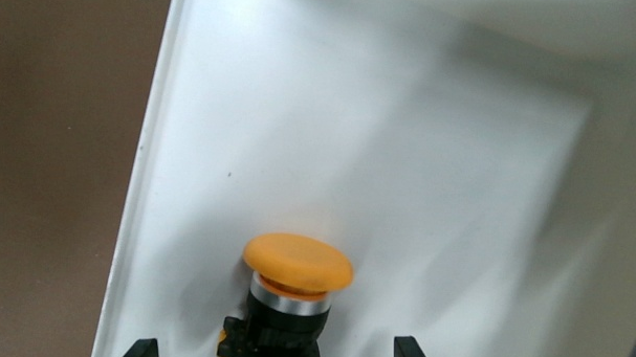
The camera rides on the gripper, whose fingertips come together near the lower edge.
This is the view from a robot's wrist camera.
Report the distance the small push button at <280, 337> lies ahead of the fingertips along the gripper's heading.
2.9 centimetres
